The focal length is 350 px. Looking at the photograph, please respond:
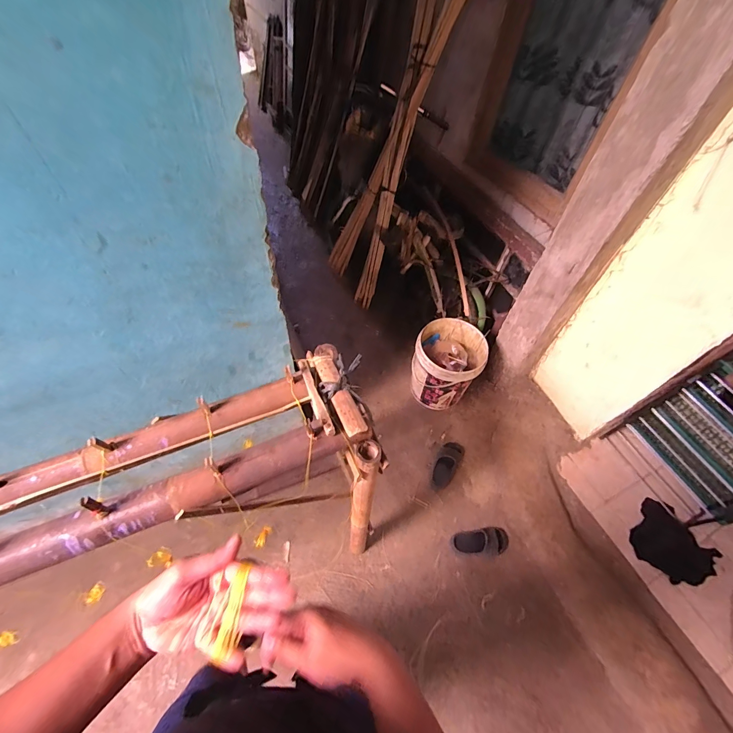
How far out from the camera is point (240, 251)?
2.435 ft

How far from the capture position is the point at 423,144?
194.8cm

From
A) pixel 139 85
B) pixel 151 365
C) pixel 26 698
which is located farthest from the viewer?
pixel 151 365

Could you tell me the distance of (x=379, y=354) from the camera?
6.420ft

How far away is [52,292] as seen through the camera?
0.665m

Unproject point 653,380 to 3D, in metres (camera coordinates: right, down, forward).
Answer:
(1.054, 0.050, 1.297)

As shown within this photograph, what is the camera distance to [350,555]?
4.524 feet

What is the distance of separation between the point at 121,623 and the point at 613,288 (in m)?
1.607

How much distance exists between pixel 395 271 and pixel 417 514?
133.7 centimetres

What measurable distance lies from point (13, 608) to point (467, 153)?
2.647 meters

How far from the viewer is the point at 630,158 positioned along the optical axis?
0.954 m

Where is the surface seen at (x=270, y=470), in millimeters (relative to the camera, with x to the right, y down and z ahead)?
(-181, 196, 665)

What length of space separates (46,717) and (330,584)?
1138 mm

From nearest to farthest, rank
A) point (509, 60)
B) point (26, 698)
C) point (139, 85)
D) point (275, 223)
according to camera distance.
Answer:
point (26, 698) < point (139, 85) < point (509, 60) < point (275, 223)

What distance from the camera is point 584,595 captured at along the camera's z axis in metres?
1.350

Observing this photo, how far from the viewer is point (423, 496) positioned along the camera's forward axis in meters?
1.545

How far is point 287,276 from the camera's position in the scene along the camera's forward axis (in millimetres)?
2263

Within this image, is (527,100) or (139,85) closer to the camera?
(139,85)

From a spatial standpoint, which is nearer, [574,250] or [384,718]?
[384,718]

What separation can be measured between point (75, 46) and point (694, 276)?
1511 millimetres

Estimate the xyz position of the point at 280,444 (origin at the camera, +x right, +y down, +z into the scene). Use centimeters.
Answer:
(-16.5, 14.9, 67.3)

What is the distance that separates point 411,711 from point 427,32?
209.9cm
